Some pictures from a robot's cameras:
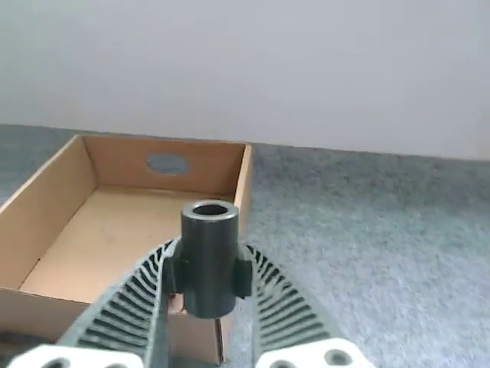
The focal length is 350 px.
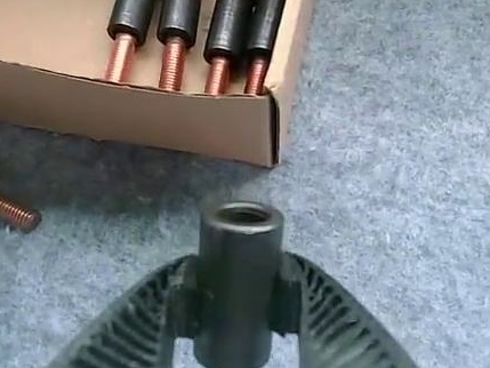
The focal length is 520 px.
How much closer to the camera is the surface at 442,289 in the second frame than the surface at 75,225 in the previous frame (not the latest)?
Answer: 0.147 metres
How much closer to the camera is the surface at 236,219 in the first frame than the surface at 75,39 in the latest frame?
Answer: 0.139 metres
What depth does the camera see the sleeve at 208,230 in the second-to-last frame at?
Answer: 0.108 metres
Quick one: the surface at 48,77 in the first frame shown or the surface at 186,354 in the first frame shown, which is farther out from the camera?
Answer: the surface at 48,77 in the first frame shown
